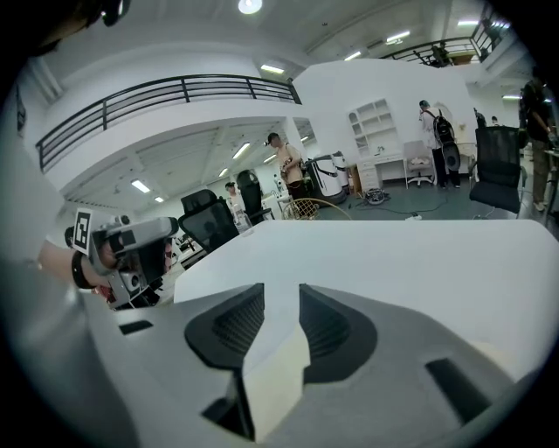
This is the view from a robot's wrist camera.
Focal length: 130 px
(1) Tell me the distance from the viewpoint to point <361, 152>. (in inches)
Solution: 104.0 in
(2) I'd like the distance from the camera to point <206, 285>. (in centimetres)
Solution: 37.7 cm
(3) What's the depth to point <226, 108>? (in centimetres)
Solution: 189.2 cm
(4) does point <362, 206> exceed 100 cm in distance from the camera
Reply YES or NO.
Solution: YES
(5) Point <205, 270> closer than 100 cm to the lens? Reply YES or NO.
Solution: YES
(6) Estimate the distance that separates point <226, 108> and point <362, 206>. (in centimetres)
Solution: 306.5 cm
